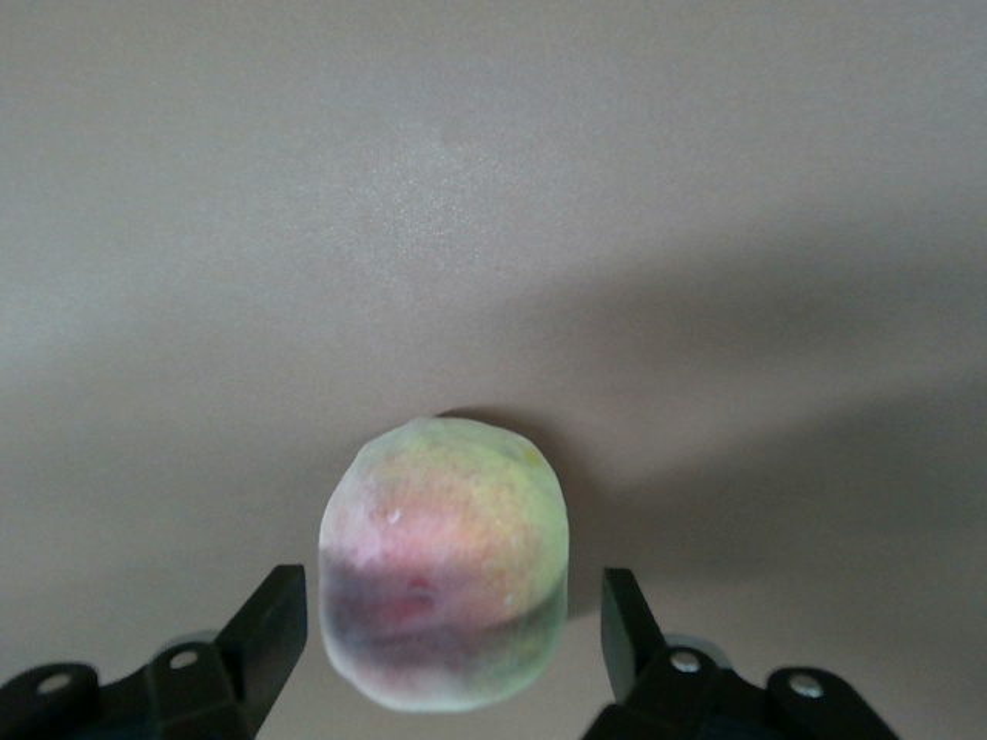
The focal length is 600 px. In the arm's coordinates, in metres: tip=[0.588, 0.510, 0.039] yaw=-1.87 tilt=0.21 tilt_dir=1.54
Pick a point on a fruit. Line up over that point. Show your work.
Fruit: pixel (444, 586)
Spot straight below the gripper: (458, 589)
Offset right in the picture: about 0.002 m
Offset up in the picture: about 0.012 m
Picture right, in the arm's axes = (cos(yaw), sin(yaw)) = (cos(-1.87), sin(-1.87)) = (-0.295, -0.956)
Picture up, in the arm's axes = (-sin(yaw), cos(yaw)) = (0.956, -0.295)
Move = offset right * picture right + offset up * picture up = 0.002 * (-0.295, -0.956) + 0.012 * (0.956, -0.295) = (0.011, -0.005) m
Goal = tip + move = (0.588, 0.510) + (0.011, -0.005) = (0.599, 0.505) m
Length of the move = sqrt(0.011^2 + (-0.005)^2) = 0.012 m
Lined up before moving (within 0.02 m)? 0.012 < 0.02, so yes
